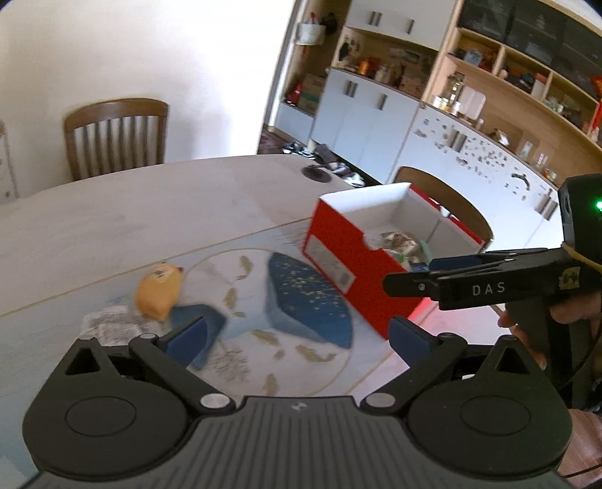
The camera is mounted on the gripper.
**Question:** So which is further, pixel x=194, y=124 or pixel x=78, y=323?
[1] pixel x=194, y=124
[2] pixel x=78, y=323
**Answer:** 1

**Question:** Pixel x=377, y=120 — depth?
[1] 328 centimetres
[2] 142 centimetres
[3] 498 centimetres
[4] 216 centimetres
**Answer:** 4

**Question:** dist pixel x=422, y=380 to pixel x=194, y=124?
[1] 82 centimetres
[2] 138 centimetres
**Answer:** 2

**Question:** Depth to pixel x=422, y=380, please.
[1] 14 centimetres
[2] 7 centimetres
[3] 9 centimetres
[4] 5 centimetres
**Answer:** 2

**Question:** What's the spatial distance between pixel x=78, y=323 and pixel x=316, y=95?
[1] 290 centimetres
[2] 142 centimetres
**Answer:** 1

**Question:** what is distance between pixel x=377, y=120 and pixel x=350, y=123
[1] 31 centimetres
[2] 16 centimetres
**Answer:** 1

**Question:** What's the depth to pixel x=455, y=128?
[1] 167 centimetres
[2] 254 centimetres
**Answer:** 1

